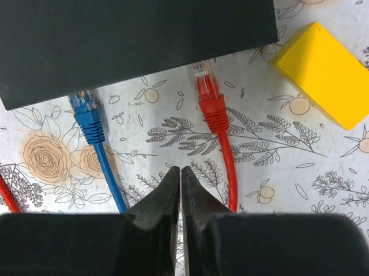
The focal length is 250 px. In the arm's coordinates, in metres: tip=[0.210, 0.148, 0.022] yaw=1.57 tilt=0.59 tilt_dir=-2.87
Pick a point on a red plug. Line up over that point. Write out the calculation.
Red plug: pixel (208, 86)
Going straight down, the gripper lands at: (186, 158)
Error right in the image ~ 0.015 m
Error up in the image ~ 0.048 m
Image right, in the arm's axes = (cos(yaw), sin(yaw)) = (cos(1.57), sin(1.57)) = (0.001, 1.000)
Image up, in the arm's axes = (-sin(yaw), cos(yaw)) = (-1.000, 0.001)
Move = error right * image right + error up * image up = 0.015 * (0.001, 1.000) + 0.048 * (-1.000, 0.001) = (-0.048, 0.015) m
Target = tip + move = (0.210, 0.148) + (-0.048, 0.015) = (0.162, 0.163) m
Distance to move = sqrt((-0.048)**2 + 0.015**2) = 0.050 m
Lined up before moving (within 0.02 m)? 0.050 >= 0.02, so no
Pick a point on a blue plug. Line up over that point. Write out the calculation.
Blue plug: pixel (86, 108)
Going straight down, the gripper lands at: (186, 158)
Error right in the image ~ -0.058 m
Error up in the image ~ 0.035 m
Image right, in the arm's axes = (cos(yaw), sin(yaw)) = (cos(1.57), sin(1.57)) = (0.001, 1.000)
Image up, in the arm's axes = (-sin(yaw), cos(yaw)) = (-1.000, 0.001)
Move = error right * image right + error up * image up = -0.058 * (0.001, 1.000) + 0.035 * (-1.000, 0.001) = (-0.035, -0.058) m
Target = tip + move = (0.210, 0.148) + (-0.035, -0.058) = (0.175, 0.090) m
Distance to move = sqrt((-0.035)**2 + (-0.058)**2) = 0.068 m
Lined up before moving (within 0.02 m)? 0.068 >= 0.02, so no
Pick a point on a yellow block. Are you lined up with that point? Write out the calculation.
Yellow block: pixel (329, 75)
Going straight down, the gripper lands at: (186, 158)
Error right in the image ~ 0.073 m
Error up in the image ~ 0.056 m
Image right, in the arm's axes = (cos(yaw), sin(yaw)) = (cos(1.57), sin(1.57)) = (0.001, 1.000)
Image up, in the arm's axes = (-sin(yaw), cos(yaw)) = (-1.000, 0.001)
Move = error right * image right + error up * image up = 0.073 * (0.001, 1.000) + 0.056 * (-1.000, 0.001) = (-0.056, 0.073) m
Target = tip + move = (0.210, 0.148) + (-0.056, 0.073) = (0.154, 0.221) m
Distance to move = sqrt((-0.056)**2 + 0.073**2) = 0.092 m
Lined up (within 0.02 m)? 0.092 >= 0.02, so no
